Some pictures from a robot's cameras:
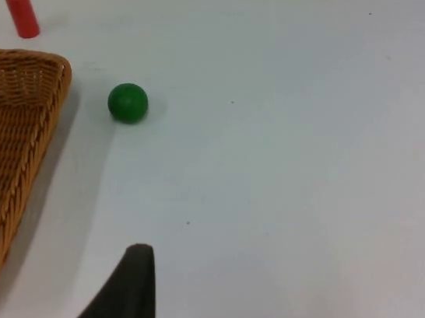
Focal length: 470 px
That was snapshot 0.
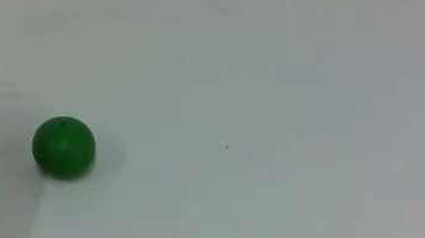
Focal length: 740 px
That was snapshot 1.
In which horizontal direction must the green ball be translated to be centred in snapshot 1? right
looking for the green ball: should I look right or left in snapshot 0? left
